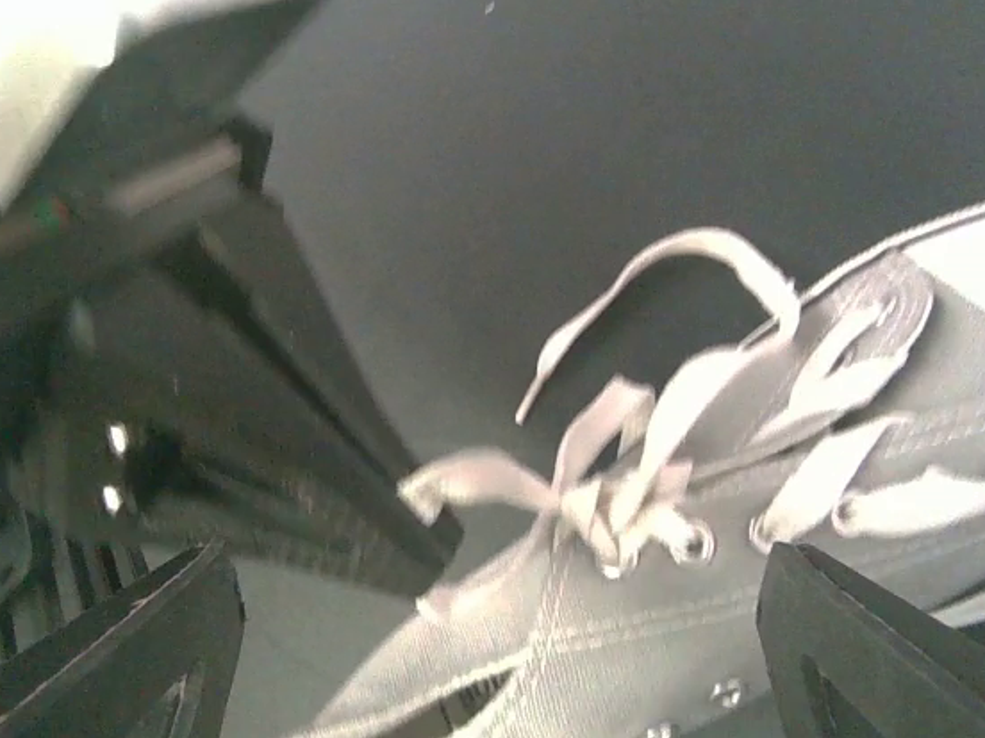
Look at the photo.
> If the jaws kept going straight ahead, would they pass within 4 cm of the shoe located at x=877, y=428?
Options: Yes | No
No
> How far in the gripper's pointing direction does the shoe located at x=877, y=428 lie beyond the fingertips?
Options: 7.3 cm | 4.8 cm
4.8 cm
